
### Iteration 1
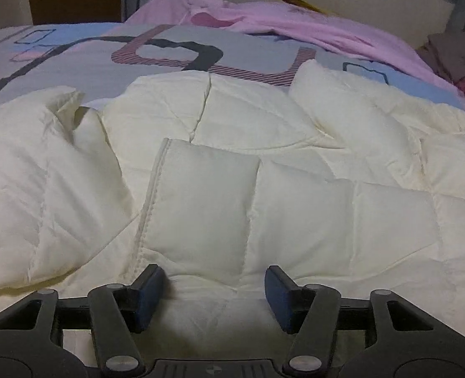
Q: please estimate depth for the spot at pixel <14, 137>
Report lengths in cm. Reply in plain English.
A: It's 17.1 centimetres away.

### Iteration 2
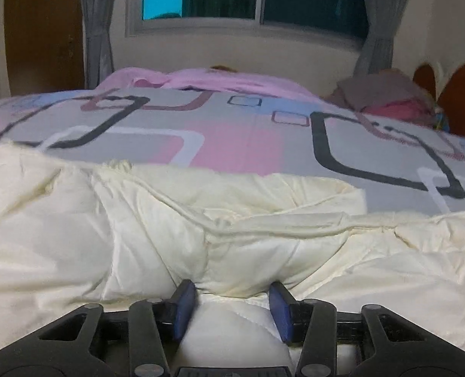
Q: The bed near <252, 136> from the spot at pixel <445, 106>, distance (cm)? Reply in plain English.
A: Looks like 149.7 centimetres.

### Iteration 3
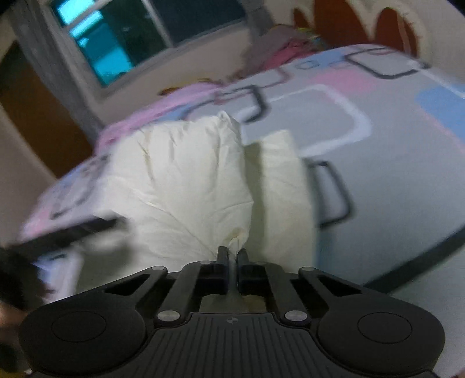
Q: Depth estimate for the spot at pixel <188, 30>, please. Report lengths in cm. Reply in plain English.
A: The camera is 145.9 centimetres from the spot at pixel <188, 30>.
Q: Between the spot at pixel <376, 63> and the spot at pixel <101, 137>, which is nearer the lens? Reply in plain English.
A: Pretty sure it's the spot at pixel <376, 63>.
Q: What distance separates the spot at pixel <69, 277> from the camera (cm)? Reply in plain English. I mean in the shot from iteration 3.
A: 31.0 centimetres from the camera.
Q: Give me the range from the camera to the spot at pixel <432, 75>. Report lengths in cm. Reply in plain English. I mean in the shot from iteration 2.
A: 134.8 centimetres from the camera.
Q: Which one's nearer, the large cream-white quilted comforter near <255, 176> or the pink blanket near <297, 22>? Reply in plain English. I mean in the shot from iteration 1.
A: Closer: the large cream-white quilted comforter
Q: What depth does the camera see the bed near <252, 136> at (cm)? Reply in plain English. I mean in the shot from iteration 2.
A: Roughly 39.3 centimetres.
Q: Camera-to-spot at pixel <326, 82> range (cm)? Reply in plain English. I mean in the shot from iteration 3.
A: It's about 46.1 centimetres away.
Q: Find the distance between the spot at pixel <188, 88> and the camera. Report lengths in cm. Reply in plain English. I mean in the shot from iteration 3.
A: It's 94.8 centimetres away.
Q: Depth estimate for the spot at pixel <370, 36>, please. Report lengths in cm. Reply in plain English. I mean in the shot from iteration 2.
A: It's 150.7 centimetres away.
